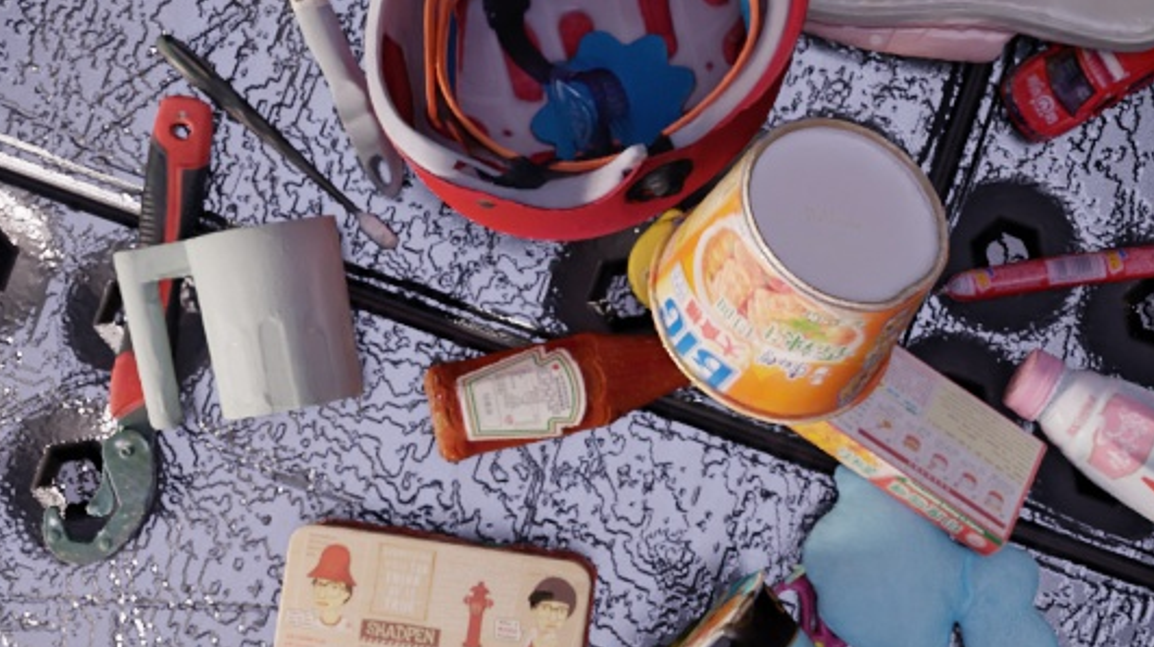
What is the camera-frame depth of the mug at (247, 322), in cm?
110.8
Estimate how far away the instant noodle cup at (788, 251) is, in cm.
109.6
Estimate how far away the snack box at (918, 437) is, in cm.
115.3
